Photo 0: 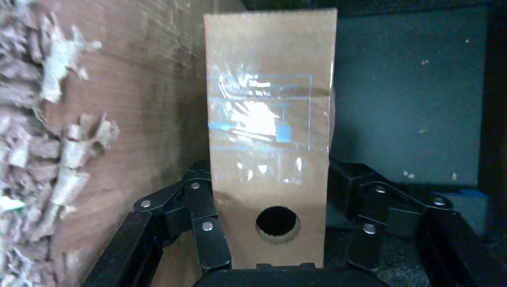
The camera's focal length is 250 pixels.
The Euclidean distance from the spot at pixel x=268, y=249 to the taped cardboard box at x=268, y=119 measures 6.4 cm.
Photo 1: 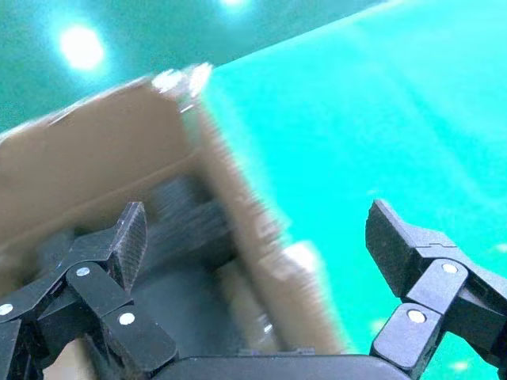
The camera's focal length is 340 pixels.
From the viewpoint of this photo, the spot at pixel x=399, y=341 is 8.1 cm away.
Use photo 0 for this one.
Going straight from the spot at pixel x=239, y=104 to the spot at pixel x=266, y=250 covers 7.3 cm.
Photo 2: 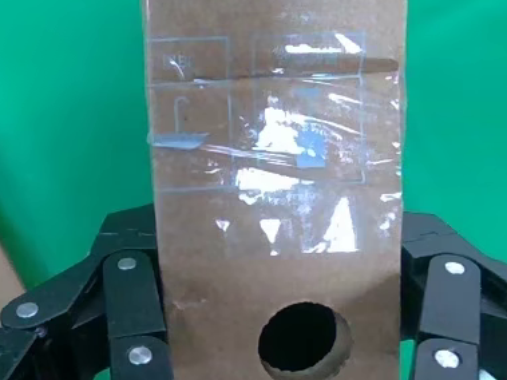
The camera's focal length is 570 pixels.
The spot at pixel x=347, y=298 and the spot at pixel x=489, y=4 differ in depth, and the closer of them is the spot at pixel x=347, y=298.
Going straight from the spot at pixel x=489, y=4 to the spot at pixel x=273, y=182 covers 21.9 cm.
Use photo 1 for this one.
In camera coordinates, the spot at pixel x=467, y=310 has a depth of 10.5 cm.
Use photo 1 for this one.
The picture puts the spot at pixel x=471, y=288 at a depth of 11.0 cm.
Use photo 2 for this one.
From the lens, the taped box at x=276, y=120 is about 11.6 cm away.
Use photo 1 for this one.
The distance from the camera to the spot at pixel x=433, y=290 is 9.9 cm.
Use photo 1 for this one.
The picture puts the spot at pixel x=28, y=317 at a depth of 8.8 cm.
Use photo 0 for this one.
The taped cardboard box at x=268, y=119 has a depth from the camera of 11.5 cm.
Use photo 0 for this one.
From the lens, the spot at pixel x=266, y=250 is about 12.7 cm away.
